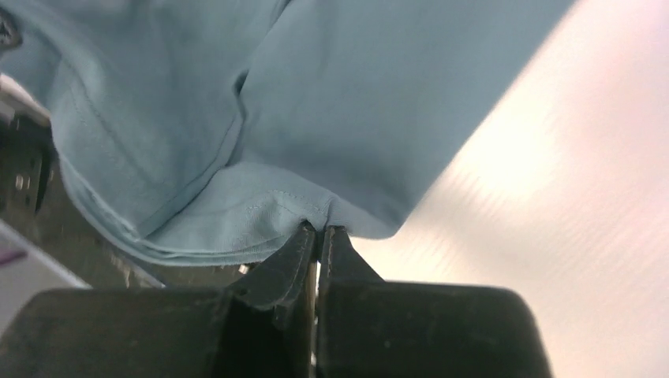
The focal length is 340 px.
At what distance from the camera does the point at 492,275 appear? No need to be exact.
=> 20 cm.
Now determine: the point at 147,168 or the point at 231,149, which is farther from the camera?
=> The point at 231,149.
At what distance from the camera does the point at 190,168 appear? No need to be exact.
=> That's 19 cm.
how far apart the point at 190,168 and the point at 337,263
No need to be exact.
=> About 13 cm.
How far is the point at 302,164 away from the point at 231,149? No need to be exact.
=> 5 cm
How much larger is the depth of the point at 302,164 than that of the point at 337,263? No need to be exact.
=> Estimated 12 cm.
